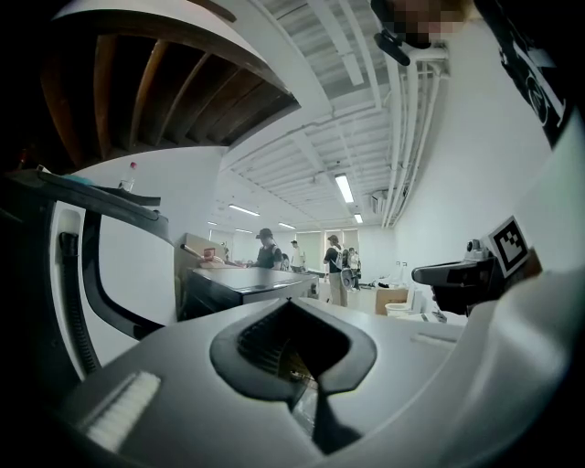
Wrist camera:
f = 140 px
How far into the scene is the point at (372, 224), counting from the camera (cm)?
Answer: Roughly 426.4 cm from the viewpoint.
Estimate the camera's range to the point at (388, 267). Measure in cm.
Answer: The camera is 377.9 cm from the point at (388, 267).
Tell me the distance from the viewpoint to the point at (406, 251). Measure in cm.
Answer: About 283.5 cm from the camera.
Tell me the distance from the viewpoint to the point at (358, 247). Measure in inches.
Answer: It's 173.6 in away.
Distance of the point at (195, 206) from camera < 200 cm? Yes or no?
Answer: Yes
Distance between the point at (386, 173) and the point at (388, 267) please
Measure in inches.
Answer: 117.3 in
